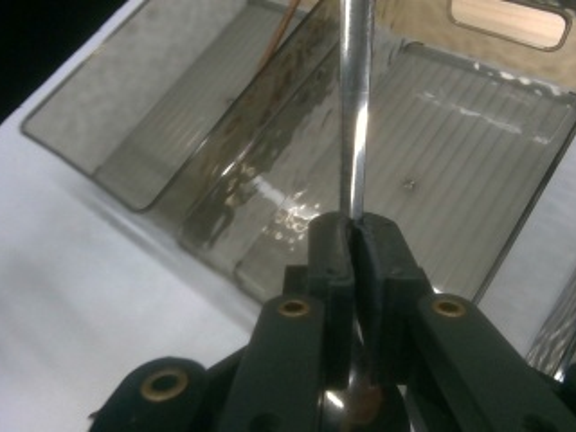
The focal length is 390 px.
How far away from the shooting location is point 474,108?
0.293m

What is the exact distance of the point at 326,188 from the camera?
11.82 inches

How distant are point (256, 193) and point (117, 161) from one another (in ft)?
0.500

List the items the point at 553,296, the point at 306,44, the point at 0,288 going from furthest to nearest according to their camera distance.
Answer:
the point at 0,288
the point at 306,44
the point at 553,296

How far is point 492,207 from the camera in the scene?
0.257 m

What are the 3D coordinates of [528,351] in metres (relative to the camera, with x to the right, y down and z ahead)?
(0.141, 0.080, 0.219)

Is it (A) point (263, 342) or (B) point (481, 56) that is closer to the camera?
(A) point (263, 342)

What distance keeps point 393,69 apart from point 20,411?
39.0 centimetres

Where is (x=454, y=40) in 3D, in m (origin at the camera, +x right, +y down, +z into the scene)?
(0.137, -0.144, 0.311)

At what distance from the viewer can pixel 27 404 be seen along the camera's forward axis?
294 millimetres

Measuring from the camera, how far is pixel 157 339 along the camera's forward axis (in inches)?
11.32

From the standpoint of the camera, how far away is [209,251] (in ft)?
1.002

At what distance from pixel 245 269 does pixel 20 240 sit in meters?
0.220

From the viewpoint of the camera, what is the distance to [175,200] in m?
0.254

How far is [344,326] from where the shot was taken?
0.073m

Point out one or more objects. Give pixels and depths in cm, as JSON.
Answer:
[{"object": "handle", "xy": [351, 108], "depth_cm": 8.2}]

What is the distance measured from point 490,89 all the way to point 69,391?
0.388m

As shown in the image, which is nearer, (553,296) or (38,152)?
(553,296)
